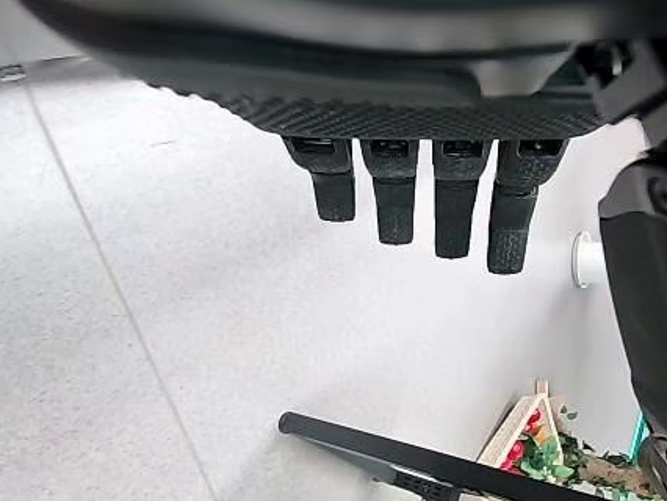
Distance of the spot at <279, 472> from the lens? A rough figure will do.
Answer:
Looking through the camera, the spot at <279, 472> is about 29 in away.
How far is the spot at <169, 459> located from the spot at <113, 367>? A rough figure will do.
Answer:
The spot at <169, 459> and the spot at <113, 367> are 5 in apart.
Compare the depth of the spot at <113, 367> and the spot at <547, 158>. Which is farther?
Answer:
Of the spot at <113, 367> and the spot at <547, 158>, the one farther from the camera is the spot at <113, 367>.
Of the two, the spot at <129, 495> and the spot at <501, 434>, which is closest to the camera?
Answer:
Between the spot at <129, 495> and the spot at <501, 434>, the one that comes first in depth is the spot at <129, 495>.
Quick check: how far is the spot at <526, 91> from the spot at <279, 472>? A rough figure will do.
Answer:
The Euclidean distance from the spot at <526, 91> to the spot at <279, 472> measures 30 in.
What depth would a depth sensor at the camera report for the spot at <169, 459>? A rough figure will do.
Answer:
The spot at <169, 459> lies at roughly 24 in from the camera.
Please give distance of the spot at <547, 158> from the spot at <501, 434>. A rough figure will do.
Answer:
The estimated distance from the spot at <501, 434> to the spot at <547, 158> is 52 in.
Is the spot at <526, 91> less than 1 in away from where the picture was taken?
Answer:
no
